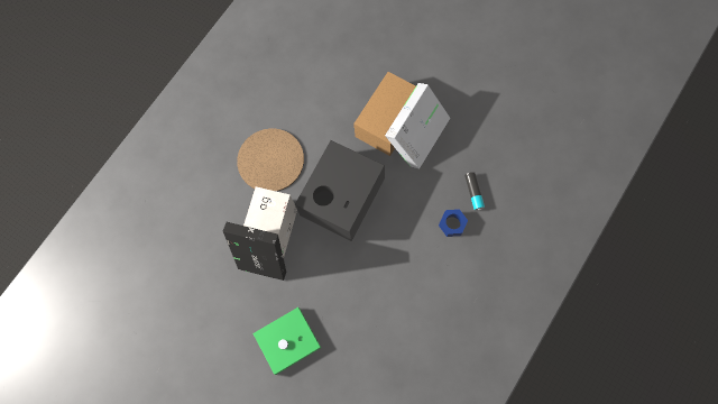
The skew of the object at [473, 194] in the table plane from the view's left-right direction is 78 deg.
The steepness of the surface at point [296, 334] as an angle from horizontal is 5 deg.
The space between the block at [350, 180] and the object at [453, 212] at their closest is 0.093 m.
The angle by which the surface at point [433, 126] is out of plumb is 34 deg.
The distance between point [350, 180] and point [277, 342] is 0.223 m.
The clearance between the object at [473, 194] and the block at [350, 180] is 0.108 m.
